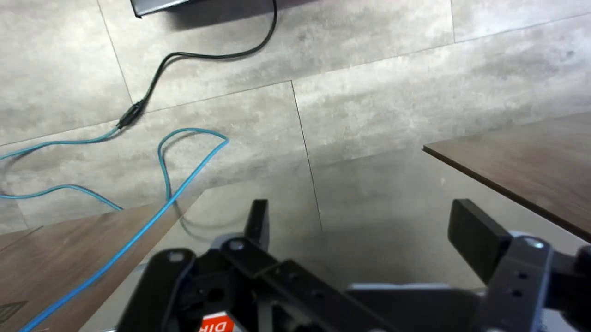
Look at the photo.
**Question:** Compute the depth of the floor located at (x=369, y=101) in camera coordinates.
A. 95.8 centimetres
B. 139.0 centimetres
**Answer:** A

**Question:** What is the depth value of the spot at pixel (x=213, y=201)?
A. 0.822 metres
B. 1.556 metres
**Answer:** A

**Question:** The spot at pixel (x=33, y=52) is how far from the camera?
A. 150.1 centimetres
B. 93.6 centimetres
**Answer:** B

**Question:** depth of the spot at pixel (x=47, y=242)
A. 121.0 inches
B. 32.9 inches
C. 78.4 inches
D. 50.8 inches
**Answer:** B

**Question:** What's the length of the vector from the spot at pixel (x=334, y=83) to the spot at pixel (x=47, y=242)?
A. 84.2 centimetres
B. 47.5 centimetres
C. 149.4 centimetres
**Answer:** A

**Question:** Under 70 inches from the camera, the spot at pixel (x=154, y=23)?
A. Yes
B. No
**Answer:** A

